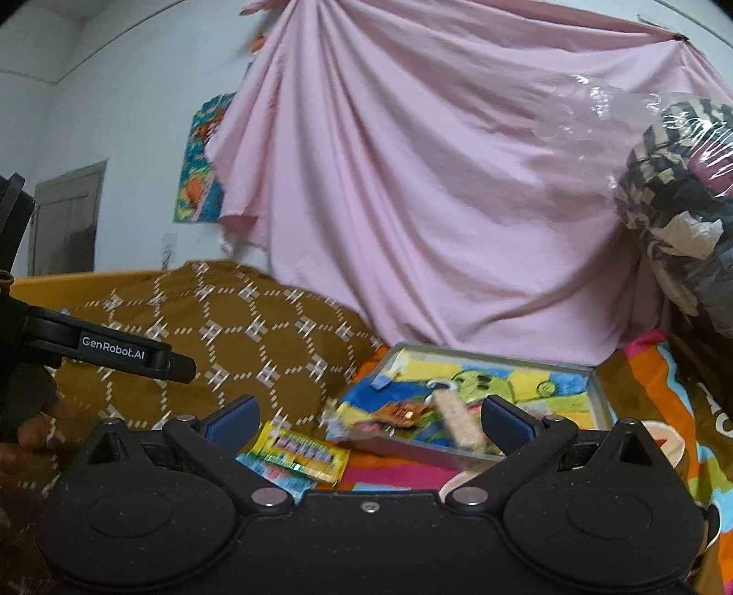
When the tray near x=569, y=383 and the orange patterned cloth near x=651, y=375 are compared by distance to the camera, the closer is the orange patterned cloth.
From where the picture was taken, the yellow packet near x=303, y=451 is about 0.375 m away.
From the viewpoint of this photo, the cereal bar near x=458, y=421 is 0.397 m away.
